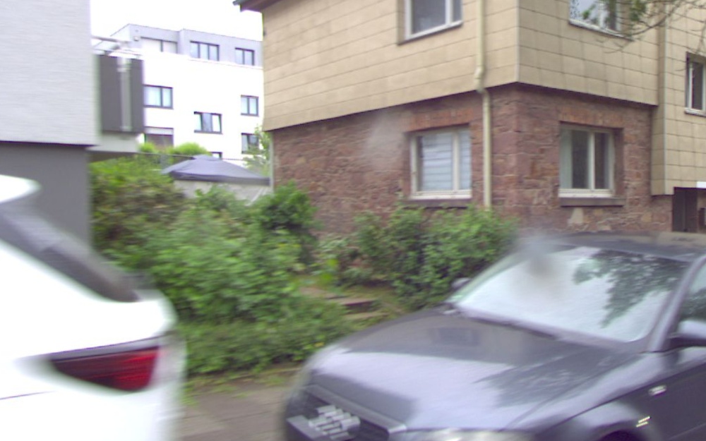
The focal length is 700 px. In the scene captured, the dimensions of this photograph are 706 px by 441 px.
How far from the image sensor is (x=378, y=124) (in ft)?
43.9

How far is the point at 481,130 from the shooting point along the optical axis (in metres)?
11.1

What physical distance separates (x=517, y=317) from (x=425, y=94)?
7731 mm

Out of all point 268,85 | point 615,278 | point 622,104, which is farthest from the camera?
point 268,85

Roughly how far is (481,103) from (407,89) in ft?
5.78

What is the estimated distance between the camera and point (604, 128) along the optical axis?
12.0m

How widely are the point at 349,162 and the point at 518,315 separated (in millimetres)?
9810

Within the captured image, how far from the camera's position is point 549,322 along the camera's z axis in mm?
4761

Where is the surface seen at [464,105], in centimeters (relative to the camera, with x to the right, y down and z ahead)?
(183, -181, 1135)

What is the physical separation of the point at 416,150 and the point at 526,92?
2.86m

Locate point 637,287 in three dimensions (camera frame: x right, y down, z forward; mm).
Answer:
(1986, 448, 4677)

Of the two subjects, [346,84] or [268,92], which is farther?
[268,92]

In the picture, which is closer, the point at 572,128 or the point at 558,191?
the point at 558,191

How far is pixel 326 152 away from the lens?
14921mm

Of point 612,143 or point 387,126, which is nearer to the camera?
point 612,143

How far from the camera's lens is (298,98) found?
15.6 metres

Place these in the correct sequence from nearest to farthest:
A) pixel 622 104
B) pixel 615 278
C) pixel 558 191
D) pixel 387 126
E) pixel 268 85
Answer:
pixel 615 278 → pixel 558 191 → pixel 622 104 → pixel 387 126 → pixel 268 85

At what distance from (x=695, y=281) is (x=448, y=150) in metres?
8.88

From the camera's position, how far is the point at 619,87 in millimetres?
11554

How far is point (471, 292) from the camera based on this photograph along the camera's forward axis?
432cm

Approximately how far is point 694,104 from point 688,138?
6.33 ft

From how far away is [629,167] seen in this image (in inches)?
472

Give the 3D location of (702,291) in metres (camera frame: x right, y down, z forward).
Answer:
(2.15, 0.42, 4.08)
